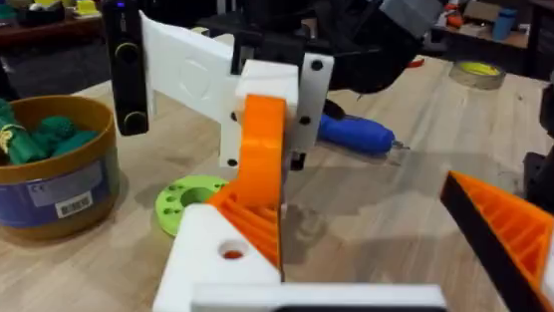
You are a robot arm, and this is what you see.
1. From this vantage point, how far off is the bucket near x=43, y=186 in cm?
roughly 31.4 cm
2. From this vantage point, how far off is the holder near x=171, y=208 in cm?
roughly 37.6 cm
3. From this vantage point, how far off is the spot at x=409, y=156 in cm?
roughly 52.2 cm
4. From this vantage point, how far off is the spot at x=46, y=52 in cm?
roughly 314.8 cm
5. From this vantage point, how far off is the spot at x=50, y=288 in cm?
roughly 31.5 cm
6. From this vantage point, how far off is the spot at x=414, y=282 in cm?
roughly 34.3 cm
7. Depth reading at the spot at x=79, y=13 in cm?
roughly 144.0 cm
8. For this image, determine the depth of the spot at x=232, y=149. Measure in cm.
roughly 24.9 cm
